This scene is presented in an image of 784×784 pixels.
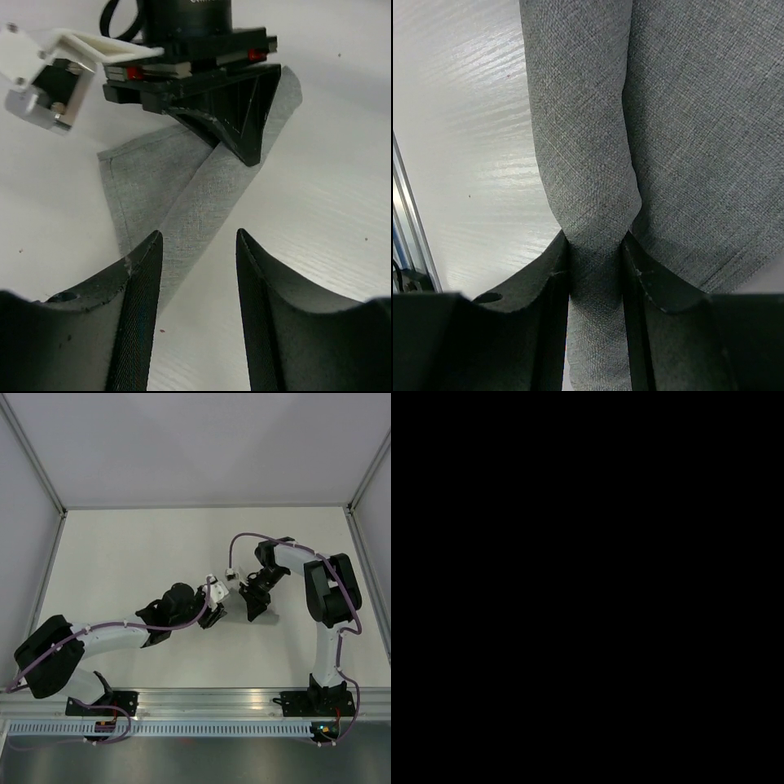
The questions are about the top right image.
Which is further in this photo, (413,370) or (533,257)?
(533,257)

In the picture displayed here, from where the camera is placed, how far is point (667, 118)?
0.401 feet

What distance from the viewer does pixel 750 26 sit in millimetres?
98

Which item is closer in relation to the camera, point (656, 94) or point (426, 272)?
point (656, 94)

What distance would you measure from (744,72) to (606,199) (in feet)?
0.207

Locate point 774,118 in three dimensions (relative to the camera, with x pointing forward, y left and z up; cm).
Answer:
(10.1, -6.0, 2.5)

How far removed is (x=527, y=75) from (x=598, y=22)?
3.2 centimetres

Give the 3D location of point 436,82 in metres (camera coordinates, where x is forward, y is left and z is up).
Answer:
(0.214, 0.101, 0.076)

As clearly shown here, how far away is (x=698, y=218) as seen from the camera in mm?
127

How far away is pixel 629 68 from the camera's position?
12.6 centimetres

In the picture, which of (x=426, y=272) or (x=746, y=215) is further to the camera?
(x=426, y=272)

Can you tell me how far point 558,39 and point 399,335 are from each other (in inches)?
4.01

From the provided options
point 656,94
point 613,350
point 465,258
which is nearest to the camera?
point 656,94

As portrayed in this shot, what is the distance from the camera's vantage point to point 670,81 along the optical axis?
0.386ft

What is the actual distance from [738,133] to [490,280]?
0.677ft

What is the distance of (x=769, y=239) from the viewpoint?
112 mm

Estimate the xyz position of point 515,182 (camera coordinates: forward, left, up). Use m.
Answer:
(0.193, 0.044, 0.008)

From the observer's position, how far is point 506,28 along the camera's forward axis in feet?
0.532

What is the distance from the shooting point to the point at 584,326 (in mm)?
143

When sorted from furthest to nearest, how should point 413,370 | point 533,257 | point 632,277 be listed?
point 533,257
point 632,277
point 413,370

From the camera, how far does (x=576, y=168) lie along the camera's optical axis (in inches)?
4.63

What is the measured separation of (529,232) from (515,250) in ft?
0.077
